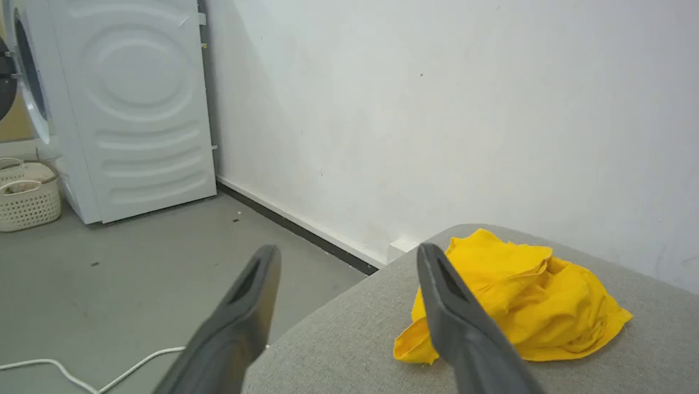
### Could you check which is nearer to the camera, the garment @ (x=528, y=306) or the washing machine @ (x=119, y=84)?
the garment

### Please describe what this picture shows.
A crumpled yellow cloth lies on a grey surface in front of two dark gripper fingers, with a white washing machine and a pale basket in the background.

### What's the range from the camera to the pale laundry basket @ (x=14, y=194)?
1164 mm

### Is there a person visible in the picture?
No, there is nobody in view.

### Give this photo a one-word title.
Laundry

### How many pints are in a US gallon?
There are 8 pints in a US gallon.

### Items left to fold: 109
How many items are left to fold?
There are 109 items left to fold.

